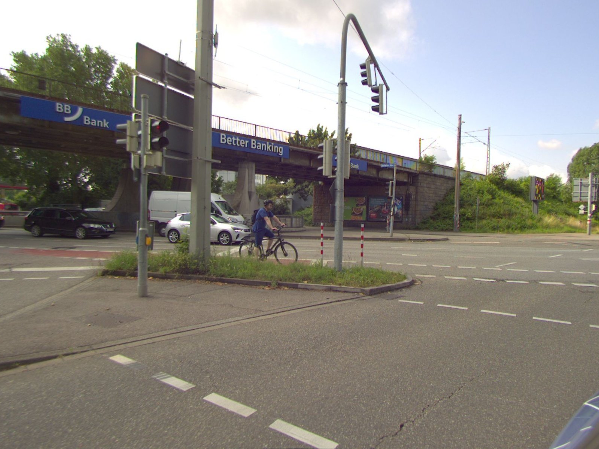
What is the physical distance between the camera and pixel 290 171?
113ft

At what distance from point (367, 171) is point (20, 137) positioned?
1073 inches

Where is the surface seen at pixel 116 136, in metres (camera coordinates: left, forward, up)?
(3.12, 6.31, 1.44)

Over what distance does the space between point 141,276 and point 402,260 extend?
805 cm

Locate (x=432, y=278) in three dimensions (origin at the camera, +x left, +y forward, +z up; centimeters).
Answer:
(-322, 901, -124)

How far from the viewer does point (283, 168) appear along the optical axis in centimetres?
3380

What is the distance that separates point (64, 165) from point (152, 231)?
117ft

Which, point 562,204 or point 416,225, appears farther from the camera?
point 562,204

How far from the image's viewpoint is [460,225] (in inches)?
1490

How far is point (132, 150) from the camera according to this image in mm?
6626

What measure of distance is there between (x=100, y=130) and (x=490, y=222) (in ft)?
133

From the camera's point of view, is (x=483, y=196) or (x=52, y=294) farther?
(x=483, y=196)

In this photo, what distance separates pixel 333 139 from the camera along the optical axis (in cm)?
832

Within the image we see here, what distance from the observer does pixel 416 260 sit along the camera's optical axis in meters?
12.2

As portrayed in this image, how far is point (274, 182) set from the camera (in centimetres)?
5196

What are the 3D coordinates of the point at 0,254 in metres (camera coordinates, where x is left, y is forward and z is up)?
(10.18, 12.64, -0.99)

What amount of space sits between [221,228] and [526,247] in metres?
14.3

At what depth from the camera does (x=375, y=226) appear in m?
41.2

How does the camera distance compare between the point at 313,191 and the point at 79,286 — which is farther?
the point at 313,191

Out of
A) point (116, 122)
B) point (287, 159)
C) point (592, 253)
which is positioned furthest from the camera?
point (287, 159)

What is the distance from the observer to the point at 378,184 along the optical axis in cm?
4237

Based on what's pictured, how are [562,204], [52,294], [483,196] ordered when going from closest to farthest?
[52,294] < [483,196] < [562,204]

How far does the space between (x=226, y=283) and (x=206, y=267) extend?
929 millimetres
